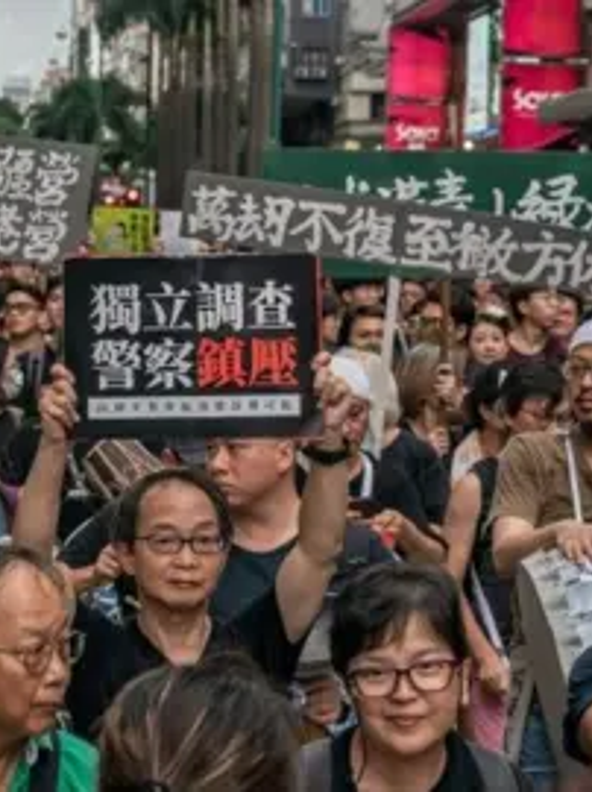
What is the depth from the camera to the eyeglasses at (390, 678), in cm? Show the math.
Edge pixels: (347, 679), (457, 667)
True size across the line of sight ≈ 18.7 cm
Size in the image = √((457 - 347)² + (679 - 667)²) = 111 px
Focal length ≈ 3100 px
Distance from the camera = focal length · true size / size in the image = 3100 · 18.7 / 111 = 522.3 cm
